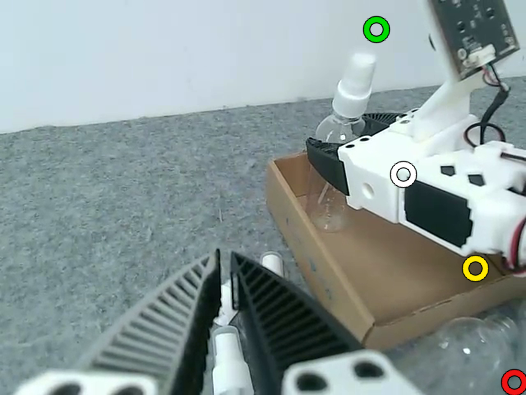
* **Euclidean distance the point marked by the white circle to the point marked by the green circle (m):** 0.326
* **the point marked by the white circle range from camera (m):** 0.167
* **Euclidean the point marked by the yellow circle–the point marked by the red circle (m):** 0.087
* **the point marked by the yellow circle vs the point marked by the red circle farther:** point marked by the yellow circle
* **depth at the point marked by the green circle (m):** 0.427
